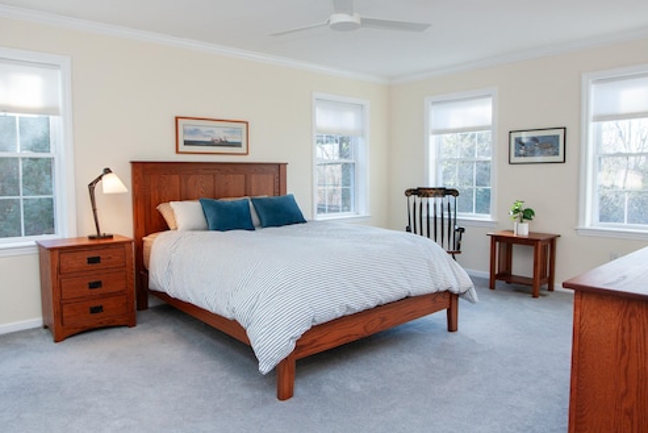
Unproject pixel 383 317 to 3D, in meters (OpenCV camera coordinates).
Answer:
(0.39, 0.67, 3.13)

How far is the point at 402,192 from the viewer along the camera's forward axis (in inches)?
251

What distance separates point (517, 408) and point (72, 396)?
2386mm

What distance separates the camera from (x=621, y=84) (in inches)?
177

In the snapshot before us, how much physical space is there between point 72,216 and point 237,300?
79.5 inches

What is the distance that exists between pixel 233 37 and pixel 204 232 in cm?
186

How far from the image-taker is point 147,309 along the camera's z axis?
13.8ft

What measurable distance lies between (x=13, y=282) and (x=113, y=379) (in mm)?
1517

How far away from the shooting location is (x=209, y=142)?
4.69 metres

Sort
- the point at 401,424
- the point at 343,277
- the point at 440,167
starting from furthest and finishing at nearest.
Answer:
the point at 440,167, the point at 343,277, the point at 401,424

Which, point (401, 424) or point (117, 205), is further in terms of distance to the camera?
point (117, 205)

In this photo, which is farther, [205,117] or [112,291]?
[205,117]

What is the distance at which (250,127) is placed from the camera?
501cm

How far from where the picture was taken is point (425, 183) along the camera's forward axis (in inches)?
240

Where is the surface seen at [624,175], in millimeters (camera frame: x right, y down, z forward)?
(2864, -389, 4573)

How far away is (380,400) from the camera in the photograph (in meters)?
2.54

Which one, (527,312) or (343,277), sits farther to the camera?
(527,312)

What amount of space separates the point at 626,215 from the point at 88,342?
4.85 metres

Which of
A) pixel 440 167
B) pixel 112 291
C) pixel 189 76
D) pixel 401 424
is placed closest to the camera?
pixel 401 424

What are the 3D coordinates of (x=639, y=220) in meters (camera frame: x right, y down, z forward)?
(2.95, 0.04, 4.50)

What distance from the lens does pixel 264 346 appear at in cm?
244

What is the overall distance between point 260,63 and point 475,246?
325 centimetres

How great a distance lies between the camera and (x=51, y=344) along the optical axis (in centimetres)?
333
